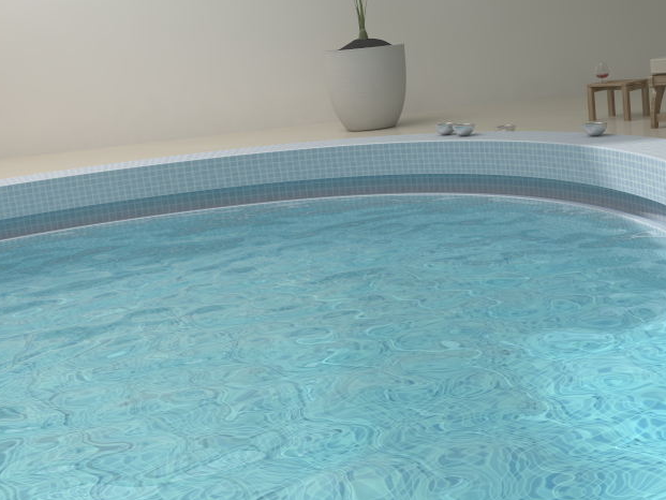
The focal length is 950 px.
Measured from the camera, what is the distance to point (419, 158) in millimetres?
5789

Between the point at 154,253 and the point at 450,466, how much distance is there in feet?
10.1

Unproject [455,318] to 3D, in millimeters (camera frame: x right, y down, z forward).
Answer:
(434, 241, 3370)

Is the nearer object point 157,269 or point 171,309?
point 171,309

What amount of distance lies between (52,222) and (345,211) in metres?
1.90

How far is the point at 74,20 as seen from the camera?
323 inches

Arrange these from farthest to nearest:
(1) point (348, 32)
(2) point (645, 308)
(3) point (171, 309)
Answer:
(1) point (348, 32) → (3) point (171, 309) → (2) point (645, 308)

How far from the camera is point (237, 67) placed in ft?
27.4

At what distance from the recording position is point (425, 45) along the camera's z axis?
27.5 feet

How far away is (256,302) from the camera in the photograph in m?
3.90

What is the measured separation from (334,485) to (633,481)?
2.24 ft

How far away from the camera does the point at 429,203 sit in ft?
18.2

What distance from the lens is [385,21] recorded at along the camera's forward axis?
8.33 m

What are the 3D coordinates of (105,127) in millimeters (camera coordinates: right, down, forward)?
(-1965, -1071, 8410)

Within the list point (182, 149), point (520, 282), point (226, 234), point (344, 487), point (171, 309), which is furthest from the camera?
point (182, 149)

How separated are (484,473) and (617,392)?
0.56 metres

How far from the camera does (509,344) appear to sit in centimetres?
303

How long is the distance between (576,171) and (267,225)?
69.2 inches

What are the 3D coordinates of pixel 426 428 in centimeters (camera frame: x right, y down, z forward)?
(24, 46, 250)

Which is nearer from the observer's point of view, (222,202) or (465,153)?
(465,153)

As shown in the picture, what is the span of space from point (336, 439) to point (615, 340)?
99 cm

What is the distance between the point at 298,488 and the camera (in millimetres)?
2272

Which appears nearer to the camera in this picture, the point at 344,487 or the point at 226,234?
the point at 344,487
